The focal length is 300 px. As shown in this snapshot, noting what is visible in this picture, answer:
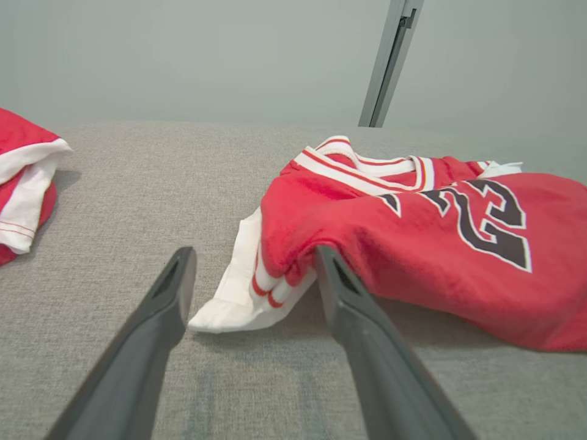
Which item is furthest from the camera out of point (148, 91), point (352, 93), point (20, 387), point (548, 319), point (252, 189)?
point (352, 93)

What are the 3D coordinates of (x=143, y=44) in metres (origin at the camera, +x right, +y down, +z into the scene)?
(-0.289, -0.340, 0.558)

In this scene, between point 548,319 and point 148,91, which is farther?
point 148,91

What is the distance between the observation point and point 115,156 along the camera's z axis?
284mm

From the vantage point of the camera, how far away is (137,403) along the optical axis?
2.19 inches

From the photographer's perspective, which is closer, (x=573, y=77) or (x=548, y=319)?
(x=548, y=319)

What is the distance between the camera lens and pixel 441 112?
75.0 cm

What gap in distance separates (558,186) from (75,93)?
0.779m

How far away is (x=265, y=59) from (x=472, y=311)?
60.9 cm

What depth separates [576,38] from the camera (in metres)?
0.665

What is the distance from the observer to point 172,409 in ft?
0.411

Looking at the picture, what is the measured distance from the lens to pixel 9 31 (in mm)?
496

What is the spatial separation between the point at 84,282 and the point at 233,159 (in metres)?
0.178

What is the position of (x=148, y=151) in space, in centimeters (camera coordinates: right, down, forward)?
(-15.1, -7.2, 30.1)

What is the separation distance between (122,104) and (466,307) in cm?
70.6

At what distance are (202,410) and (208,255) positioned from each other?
92 mm

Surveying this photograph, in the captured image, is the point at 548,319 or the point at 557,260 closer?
the point at 548,319

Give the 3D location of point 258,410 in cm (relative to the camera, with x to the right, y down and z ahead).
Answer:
(-1.6, 8.8, 13.1)

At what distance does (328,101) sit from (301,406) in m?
0.660

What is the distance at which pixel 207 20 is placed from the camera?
0.556 m

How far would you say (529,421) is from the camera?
146 millimetres

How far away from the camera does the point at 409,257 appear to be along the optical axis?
0.476 ft

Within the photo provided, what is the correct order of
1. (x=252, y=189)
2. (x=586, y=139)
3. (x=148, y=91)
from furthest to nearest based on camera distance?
(x=586, y=139), (x=148, y=91), (x=252, y=189)
